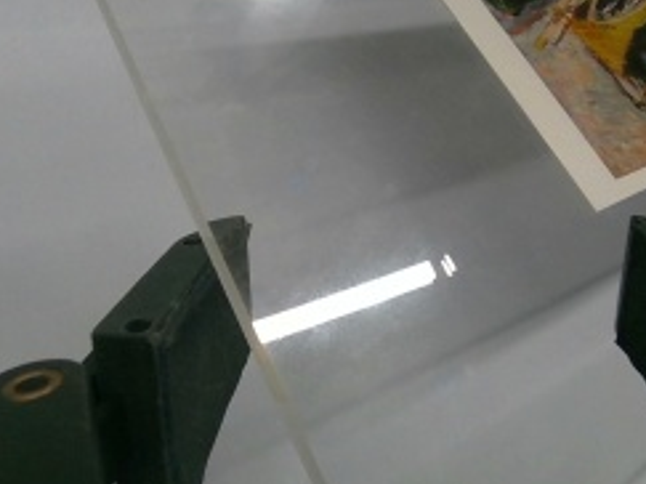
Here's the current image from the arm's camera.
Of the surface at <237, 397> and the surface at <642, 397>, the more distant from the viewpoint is the surface at <642, 397>.
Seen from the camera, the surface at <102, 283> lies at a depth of 14.7 cm.
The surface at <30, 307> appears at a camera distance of 13.9 cm.
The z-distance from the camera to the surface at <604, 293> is 19.3 cm.
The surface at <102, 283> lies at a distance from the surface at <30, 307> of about 1.6 cm.
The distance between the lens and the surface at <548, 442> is 16.1 cm.
